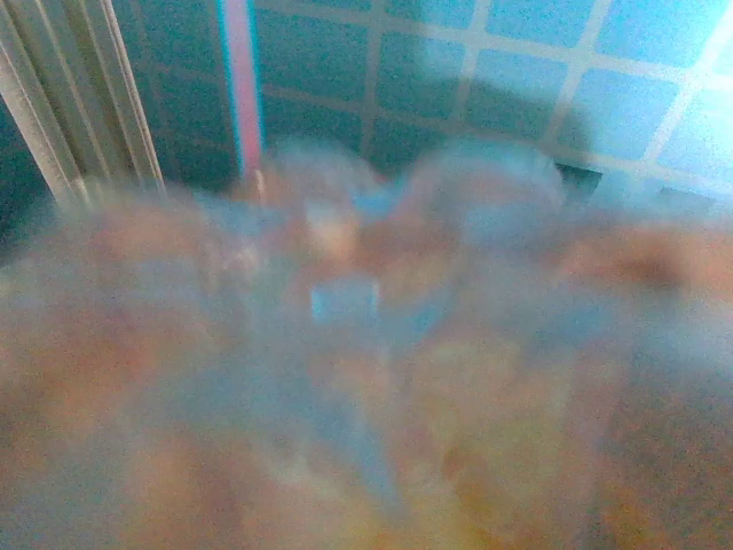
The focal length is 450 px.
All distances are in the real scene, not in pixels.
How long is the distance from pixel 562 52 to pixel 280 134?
4.94 inches

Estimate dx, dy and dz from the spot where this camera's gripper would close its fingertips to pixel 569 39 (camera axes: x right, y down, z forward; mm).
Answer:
(69, -115, 59)

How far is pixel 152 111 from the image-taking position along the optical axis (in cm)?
22.5

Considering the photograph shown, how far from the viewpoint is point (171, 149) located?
23.9 centimetres

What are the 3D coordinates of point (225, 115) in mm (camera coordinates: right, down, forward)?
(-68, -77, 215)

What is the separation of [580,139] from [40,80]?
23.1 cm

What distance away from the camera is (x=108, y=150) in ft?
0.746

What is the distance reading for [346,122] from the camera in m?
0.199

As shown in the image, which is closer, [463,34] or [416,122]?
[463,34]

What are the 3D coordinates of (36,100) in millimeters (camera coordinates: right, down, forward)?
(-148, -78, 198)

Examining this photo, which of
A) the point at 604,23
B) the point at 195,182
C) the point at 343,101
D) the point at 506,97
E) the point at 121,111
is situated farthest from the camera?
the point at 195,182

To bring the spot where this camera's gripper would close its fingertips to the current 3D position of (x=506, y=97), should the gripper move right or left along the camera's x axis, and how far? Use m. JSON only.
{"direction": "right", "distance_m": 0.053}

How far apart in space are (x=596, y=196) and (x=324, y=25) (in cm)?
13.1

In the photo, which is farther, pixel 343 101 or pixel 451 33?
pixel 343 101

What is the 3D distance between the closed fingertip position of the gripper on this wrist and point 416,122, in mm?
139

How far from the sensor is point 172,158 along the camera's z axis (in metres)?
0.243

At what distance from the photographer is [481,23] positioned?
15.7 cm

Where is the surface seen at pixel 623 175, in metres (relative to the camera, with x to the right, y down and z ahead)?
(0.103, -0.039, 0.177)

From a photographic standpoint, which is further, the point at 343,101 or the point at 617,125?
the point at 343,101

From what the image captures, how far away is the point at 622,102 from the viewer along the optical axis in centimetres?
16.0

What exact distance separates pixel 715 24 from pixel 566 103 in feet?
0.151

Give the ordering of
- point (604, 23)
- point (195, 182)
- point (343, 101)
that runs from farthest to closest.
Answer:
1. point (195, 182)
2. point (343, 101)
3. point (604, 23)

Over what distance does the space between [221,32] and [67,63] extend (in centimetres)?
7.3

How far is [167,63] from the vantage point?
205 millimetres

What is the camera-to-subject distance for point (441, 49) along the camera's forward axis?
16.7cm
